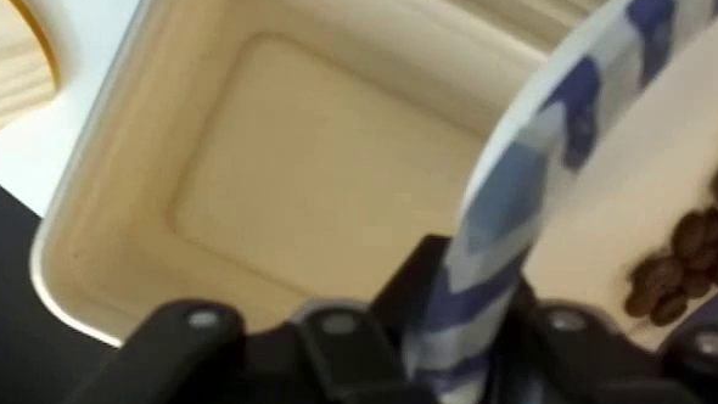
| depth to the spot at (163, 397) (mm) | 106 |
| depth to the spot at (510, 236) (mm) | 127 |
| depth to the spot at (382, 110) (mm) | 312 |
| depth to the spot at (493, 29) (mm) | 269 |
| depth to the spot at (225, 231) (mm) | 310 |
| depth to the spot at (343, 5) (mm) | 291 |
